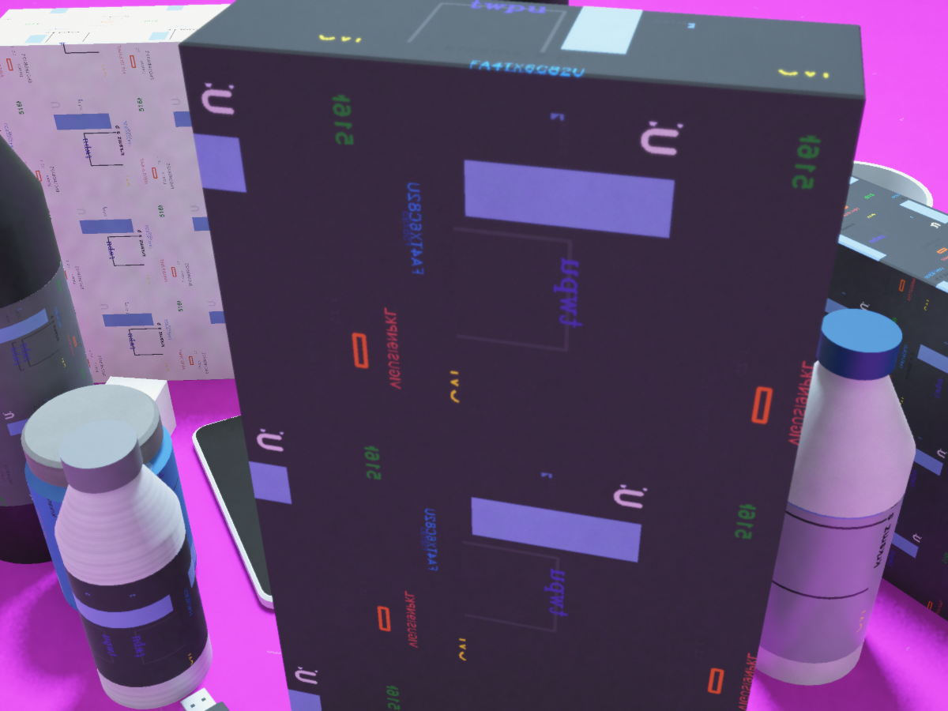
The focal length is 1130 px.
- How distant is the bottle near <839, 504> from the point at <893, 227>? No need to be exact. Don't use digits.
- one hundred forty-three millimetres
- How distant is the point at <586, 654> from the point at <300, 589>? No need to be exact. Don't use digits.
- one hundred eleven millimetres
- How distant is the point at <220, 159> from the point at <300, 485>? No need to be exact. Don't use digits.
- one hundred twenty-five millimetres
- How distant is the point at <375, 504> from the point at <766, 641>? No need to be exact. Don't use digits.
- two hundred nine millimetres
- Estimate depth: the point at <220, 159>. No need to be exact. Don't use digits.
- three hundred thirty-one millimetres
